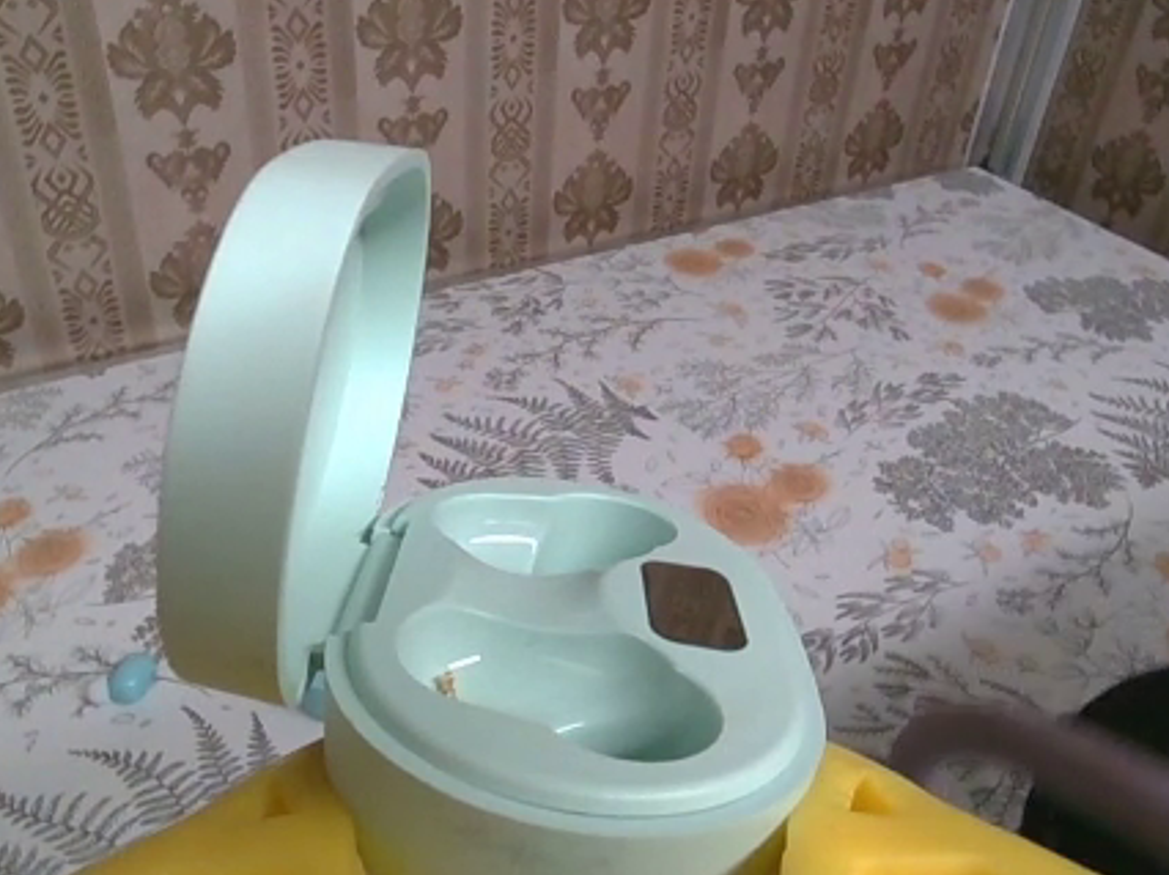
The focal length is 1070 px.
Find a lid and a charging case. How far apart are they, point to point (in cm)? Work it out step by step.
Lid: at (300, 349), depth ≈ 6.4 cm
Charging case: at (555, 678), depth ≈ 8.7 cm
Gap in the image plane ≈ 3.0 cm
Depth gap = 8.7 - 6.4 = 2.3 cm
Distance = √(gap in the image plane² + depth gap²) = √(3.0² + 2.3²) = 3.8 cm
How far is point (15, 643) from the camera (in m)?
0.451
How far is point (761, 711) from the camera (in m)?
0.080
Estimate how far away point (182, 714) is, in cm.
42.7
